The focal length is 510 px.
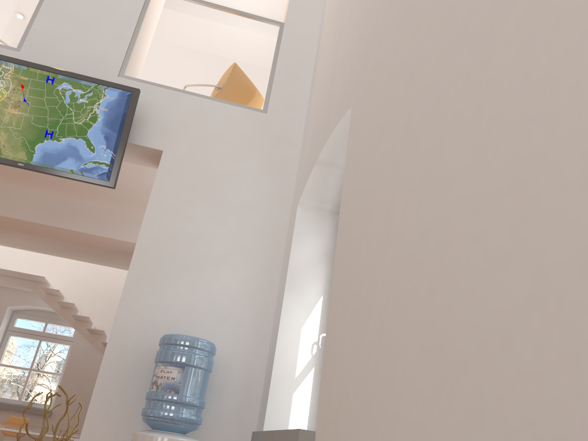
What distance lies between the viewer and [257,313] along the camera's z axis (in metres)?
3.82

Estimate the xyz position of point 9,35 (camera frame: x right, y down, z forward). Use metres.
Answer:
(-2.40, -1.56, 4.29)

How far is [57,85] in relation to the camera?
3920mm

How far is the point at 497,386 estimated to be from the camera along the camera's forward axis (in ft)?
3.03

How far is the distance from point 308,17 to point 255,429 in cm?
381

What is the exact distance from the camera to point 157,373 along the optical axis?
3.17m

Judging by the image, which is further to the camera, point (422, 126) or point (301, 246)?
point (301, 246)

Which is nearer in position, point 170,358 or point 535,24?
point 535,24

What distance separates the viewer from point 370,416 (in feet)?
4.91

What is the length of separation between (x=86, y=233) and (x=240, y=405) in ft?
11.9

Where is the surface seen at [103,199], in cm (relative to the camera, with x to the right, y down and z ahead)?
(-234, -26, 624)

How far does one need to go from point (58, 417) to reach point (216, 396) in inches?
267

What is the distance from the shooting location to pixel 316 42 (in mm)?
4966

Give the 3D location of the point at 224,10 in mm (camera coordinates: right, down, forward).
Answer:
(-666, -2019, 4899)

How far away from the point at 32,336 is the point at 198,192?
7.28 meters

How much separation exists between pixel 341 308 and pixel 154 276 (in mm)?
2099

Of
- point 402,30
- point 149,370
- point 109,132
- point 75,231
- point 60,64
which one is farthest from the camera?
point 75,231

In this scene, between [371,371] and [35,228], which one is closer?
[371,371]

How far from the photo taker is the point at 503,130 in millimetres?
1100

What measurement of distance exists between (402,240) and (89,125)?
315 centimetres

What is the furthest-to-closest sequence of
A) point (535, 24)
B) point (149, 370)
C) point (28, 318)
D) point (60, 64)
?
point (28, 318) > point (60, 64) > point (149, 370) > point (535, 24)

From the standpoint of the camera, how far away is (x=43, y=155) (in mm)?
3831

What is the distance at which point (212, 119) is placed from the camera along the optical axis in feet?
14.4
